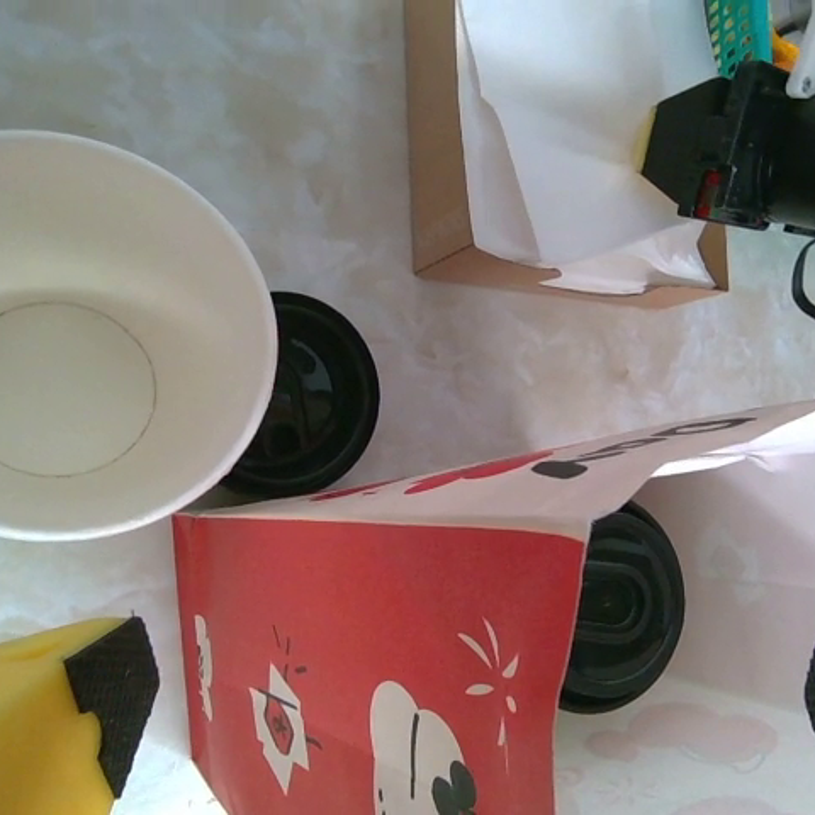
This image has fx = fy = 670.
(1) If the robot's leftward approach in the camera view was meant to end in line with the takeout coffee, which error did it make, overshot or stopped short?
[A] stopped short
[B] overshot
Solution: B
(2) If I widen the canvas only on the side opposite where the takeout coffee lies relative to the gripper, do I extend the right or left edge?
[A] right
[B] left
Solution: B
